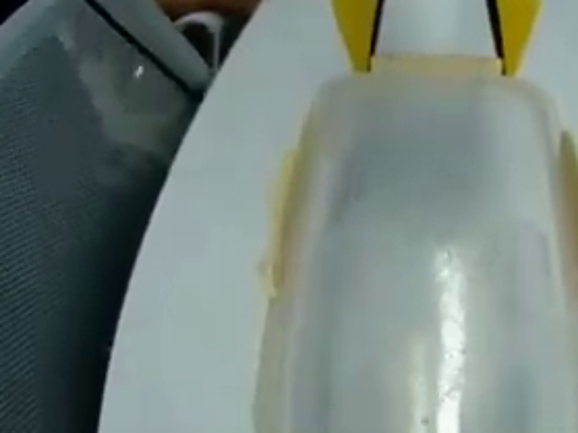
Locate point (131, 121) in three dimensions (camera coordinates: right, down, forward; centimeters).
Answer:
(-13.4, -8.2, 34.6)

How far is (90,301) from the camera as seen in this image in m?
0.325

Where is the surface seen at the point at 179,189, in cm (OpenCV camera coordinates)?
(-8.2, -2.2, 32.0)

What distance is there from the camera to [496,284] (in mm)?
175

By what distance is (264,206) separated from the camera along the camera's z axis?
0.953ft

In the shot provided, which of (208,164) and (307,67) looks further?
(307,67)

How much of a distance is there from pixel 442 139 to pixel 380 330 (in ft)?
0.337

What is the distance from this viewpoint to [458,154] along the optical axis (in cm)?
20.8

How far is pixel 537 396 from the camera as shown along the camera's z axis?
0.507 ft

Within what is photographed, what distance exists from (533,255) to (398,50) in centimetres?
24.6

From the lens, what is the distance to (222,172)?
31.8 cm

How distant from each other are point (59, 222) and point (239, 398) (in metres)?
0.193

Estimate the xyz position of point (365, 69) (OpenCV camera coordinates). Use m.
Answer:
(0.032, -0.071, 0.201)

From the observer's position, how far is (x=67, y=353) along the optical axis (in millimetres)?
300

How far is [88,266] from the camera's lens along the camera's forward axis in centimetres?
32.5

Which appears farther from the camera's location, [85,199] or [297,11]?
[297,11]

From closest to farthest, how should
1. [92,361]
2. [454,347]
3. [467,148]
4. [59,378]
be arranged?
[454,347] → [467,148] → [59,378] → [92,361]

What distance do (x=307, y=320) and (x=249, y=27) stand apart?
350 mm

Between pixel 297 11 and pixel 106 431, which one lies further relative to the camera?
pixel 297 11

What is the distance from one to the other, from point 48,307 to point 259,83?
24.2 cm

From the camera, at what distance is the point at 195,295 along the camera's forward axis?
10.48 inches

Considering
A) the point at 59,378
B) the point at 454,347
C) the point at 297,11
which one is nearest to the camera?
the point at 454,347
